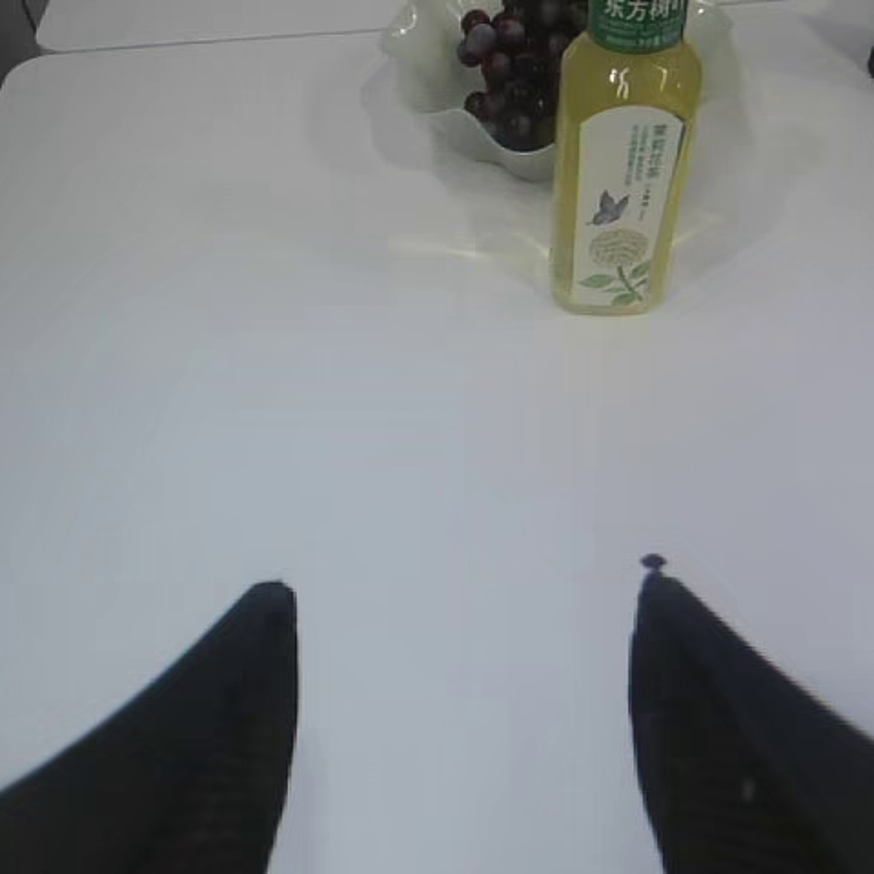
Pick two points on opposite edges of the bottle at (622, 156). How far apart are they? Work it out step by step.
Physical size: about 6.2 cm
Opposite edges: (555, 150), (689, 162)
Size in the image = sqrt((689 - 555)^2 + (162 - 150)^2) = 135 px
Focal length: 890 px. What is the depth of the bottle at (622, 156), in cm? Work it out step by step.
Depth = focal length * physical size / size in the image = 890 * 6.2 / 135 = 40.9 cm
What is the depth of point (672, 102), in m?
0.386
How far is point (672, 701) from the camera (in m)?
0.100
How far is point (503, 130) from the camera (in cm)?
54.3
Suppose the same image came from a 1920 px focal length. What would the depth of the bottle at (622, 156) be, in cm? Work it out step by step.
Depth = focal length * physical size / size in the image = 1920 * 6.2 / 135 = 88.2 cm
